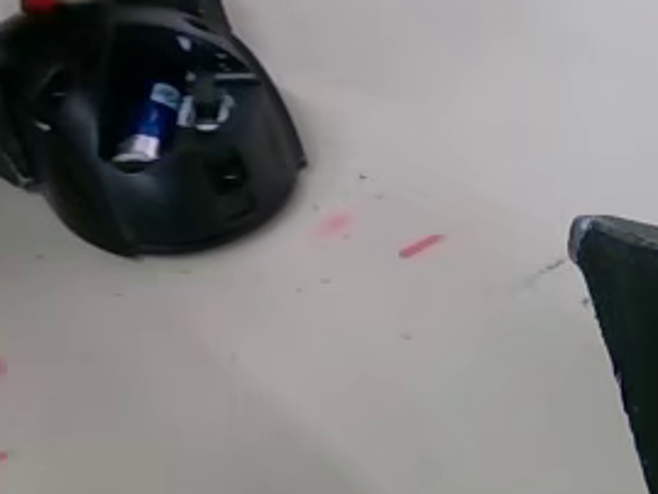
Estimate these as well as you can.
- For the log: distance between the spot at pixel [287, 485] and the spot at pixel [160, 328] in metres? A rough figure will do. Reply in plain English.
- The direct distance between the spot at pixel [287, 485] and the spot at pixel [160, 328] works out to 0.05 meters.
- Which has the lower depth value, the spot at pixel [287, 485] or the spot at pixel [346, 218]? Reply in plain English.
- Between the spot at pixel [287, 485] and the spot at pixel [346, 218], the one that comes first in depth is the spot at pixel [287, 485].
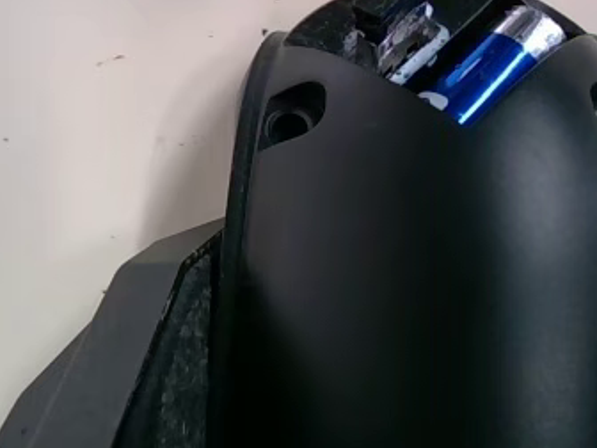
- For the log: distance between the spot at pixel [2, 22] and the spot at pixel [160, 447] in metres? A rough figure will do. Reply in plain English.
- The direct distance between the spot at pixel [2, 22] and the spot at pixel [160, 447] works out to 0.10 meters.
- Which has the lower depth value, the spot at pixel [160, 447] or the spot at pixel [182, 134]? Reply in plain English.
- Between the spot at pixel [160, 447] and the spot at pixel [182, 134], the one that comes first in depth is the spot at pixel [160, 447].
